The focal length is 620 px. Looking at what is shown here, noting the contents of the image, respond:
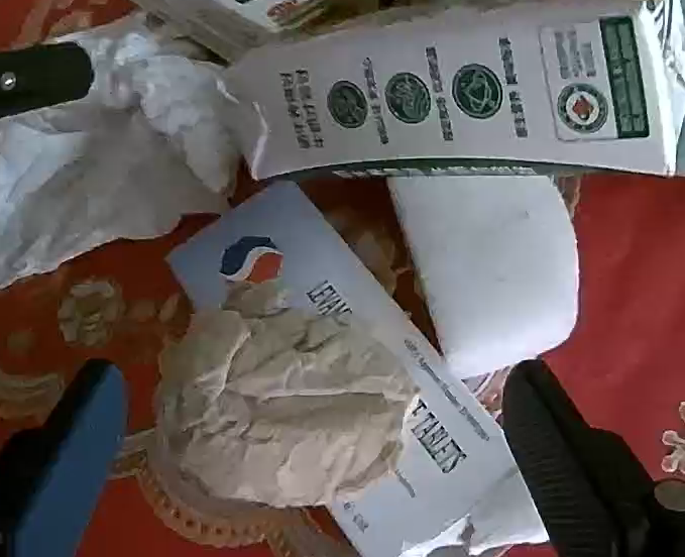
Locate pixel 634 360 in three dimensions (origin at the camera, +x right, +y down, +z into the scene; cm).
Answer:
(8.2, 2.5, 16.1)

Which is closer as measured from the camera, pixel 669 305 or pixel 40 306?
pixel 669 305

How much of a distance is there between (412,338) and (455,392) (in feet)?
0.06

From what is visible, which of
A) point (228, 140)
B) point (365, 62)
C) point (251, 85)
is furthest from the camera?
point (228, 140)

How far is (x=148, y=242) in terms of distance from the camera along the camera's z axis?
8.24 inches

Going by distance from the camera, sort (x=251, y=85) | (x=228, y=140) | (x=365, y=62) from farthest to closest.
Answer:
(x=228, y=140), (x=251, y=85), (x=365, y=62)

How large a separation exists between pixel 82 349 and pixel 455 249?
128mm

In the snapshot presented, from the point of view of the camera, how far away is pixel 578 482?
0.08 meters

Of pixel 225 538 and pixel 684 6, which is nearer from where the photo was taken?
pixel 684 6

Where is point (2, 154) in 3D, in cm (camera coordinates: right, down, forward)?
(-13.2, -4.5, 21.2)

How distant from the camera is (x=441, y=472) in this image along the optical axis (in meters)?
0.14

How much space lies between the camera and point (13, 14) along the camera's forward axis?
29.0cm

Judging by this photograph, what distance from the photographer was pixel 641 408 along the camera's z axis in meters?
0.16

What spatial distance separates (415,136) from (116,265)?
4.84 inches

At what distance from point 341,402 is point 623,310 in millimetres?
94

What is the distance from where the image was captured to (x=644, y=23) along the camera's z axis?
0.10 meters

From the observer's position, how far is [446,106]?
0.419ft

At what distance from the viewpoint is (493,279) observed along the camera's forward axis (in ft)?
0.49

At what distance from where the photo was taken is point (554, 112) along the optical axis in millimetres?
114

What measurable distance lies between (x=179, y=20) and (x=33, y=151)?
0.08 m

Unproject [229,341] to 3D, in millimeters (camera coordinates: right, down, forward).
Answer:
(-23, 13, 124)

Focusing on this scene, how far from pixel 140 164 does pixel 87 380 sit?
0.12 metres

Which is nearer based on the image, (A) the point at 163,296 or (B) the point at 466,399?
(B) the point at 466,399
